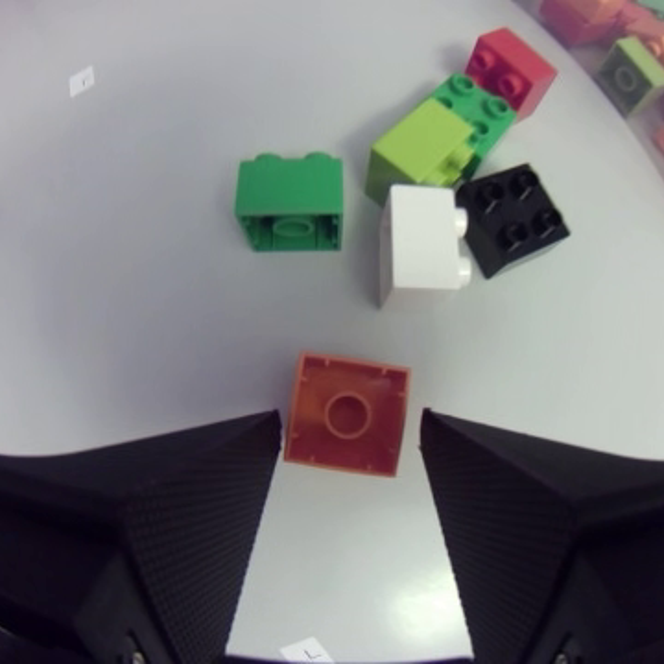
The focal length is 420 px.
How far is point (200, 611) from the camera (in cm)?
6.7
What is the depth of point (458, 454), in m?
0.091
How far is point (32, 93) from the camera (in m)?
0.161
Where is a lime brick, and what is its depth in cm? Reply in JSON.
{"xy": [633, 76], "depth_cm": 14.9}
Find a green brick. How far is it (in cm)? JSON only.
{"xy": [288, 205], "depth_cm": 11.6}
